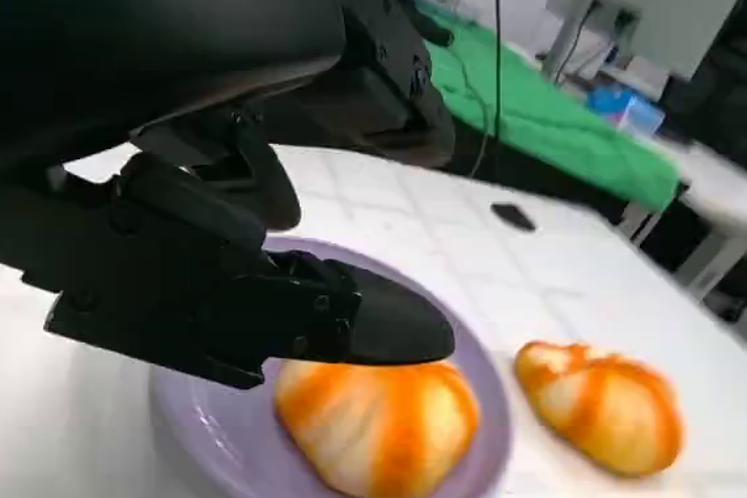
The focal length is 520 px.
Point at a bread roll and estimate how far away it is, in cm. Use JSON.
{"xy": [382, 431], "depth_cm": 22.2}
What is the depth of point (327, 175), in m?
0.524
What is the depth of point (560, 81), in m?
1.246
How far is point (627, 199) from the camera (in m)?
0.702
